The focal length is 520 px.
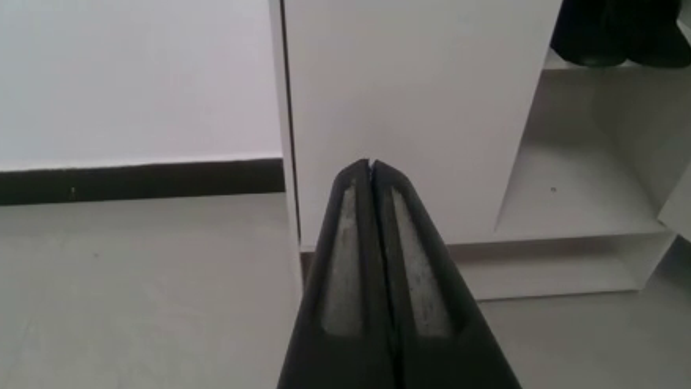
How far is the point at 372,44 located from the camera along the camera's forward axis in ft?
1.718

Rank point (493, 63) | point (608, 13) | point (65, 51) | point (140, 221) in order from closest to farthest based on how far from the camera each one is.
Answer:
1. point (493, 63)
2. point (608, 13)
3. point (65, 51)
4. point (140, 221)

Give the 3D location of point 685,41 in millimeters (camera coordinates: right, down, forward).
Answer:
(414, -187, 648)

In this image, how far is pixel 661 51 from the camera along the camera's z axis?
0.633 m

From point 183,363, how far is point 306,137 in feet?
1.362

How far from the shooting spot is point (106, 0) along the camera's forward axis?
0.766 meters

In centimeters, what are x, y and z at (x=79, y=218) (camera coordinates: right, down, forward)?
(-51.0, 4.5, 97.0)

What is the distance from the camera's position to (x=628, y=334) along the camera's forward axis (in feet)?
2.704

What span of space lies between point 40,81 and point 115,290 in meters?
0.368

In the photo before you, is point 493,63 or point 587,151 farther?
point 587,151

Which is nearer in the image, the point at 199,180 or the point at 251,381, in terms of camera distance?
the point at 251,381

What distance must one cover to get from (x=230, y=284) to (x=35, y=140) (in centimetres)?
44.0

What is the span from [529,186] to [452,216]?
192 millimetres

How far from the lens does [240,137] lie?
3.114 ft

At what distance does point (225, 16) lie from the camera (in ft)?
2.622

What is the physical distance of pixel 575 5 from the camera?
698 millimetres

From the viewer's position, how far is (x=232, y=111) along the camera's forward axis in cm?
91.0

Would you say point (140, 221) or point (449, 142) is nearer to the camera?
point (449, 142)

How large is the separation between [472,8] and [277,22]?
0.626ft

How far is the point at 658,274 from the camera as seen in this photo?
91.3 centimetres

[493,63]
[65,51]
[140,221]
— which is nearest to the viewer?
[493,63]

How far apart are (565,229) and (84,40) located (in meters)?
0.785

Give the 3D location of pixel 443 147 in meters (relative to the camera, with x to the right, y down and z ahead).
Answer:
(0.114, -0.056, 0.622)
